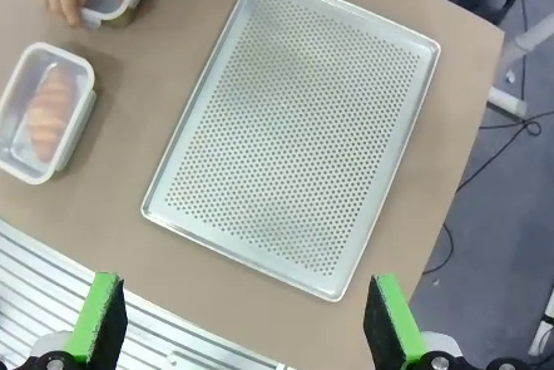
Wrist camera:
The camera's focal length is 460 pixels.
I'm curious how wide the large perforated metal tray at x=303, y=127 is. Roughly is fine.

Something like 31 centimetres.

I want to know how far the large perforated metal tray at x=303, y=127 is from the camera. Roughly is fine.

It's about 64 centimetres away.

